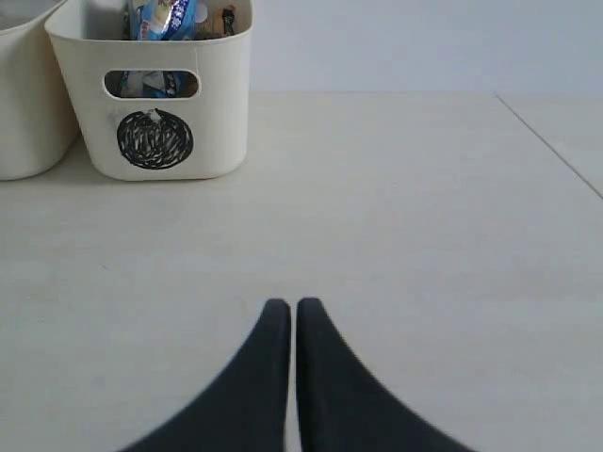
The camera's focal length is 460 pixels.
**Question:** distance the circle bin located at (155, 141) and the spot at (234, 97)
Answer in meters. Tell me briefly.
**Answer:** roughly 0.084 meters

**Question:** What's the distance to the circle bin located at (155, 141) from the camera position? Answer in meters. Tell me briefly.
**Answer:** About 0.435 meters from the camera.

**Question:** From the camera, how far is the spot at (451, 233)? Answer in meters. Tell me briefly.
**Answer:** Estimated at 0.416 meters.

**Question:** What depth does the camera see the spot at (89, 73) at? Answer in meters. Tell me briefly.
**Answer:** Roughly 0.387 meters.

**Question:** The spot at (50, 242) is how far from the camera? Answer in meters. Tell me briefly.
**Answer:** I'd say 0.388 meters.

**Question:** Which has the lower depth value, the spot at (190, 260) or the spot at (316, 328)? Tell me briefly.
**Answer:** It's the spot at (316, 328).

**Question:** Give the 3D distance separating the spot at (190, 260) and the spot at (554, 199). Answer in meters. Tell me briefly.
**Answer:** Roughly 0.357 meters in a straight line.

